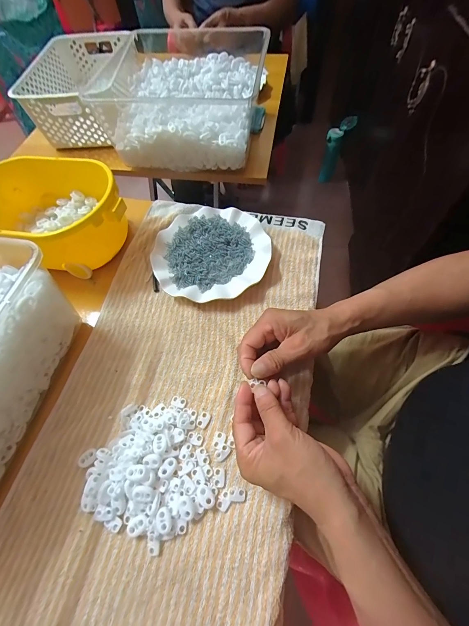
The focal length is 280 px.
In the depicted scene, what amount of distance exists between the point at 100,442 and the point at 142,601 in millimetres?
153

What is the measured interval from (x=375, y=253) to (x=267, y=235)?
2.531 feet

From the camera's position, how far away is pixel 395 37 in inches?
33.93

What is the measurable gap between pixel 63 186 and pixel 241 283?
358 millimetres

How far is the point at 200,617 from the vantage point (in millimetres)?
251

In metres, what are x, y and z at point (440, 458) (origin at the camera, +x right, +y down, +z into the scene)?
(0.247, 0.175, 0.331)

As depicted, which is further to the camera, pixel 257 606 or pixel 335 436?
pixel 335 436

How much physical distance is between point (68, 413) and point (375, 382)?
0.409m

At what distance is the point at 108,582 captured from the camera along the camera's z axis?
0.266m

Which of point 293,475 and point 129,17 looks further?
point 129,17

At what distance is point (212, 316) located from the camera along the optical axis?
40.2 centimetres

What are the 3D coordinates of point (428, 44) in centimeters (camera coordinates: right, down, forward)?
(50.8, -70.1, 72.1)

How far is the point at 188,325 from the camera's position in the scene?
395 mm

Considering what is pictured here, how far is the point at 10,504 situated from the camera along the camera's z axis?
299mm

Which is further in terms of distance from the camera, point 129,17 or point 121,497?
point 129,17

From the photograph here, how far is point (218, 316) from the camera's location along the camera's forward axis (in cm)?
40.0

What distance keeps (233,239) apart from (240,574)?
41.5cm

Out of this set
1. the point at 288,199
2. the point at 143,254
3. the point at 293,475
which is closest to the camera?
the point at 293,475

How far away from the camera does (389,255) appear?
1022 millimetres

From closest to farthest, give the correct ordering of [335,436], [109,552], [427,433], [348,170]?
[109,552]
[427,433]
[335,436]
[348,170]

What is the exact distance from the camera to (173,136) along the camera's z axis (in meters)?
0.501

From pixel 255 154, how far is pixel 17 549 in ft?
2.438

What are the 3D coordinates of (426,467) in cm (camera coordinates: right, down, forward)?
(23.2, 18.5, 33.2)
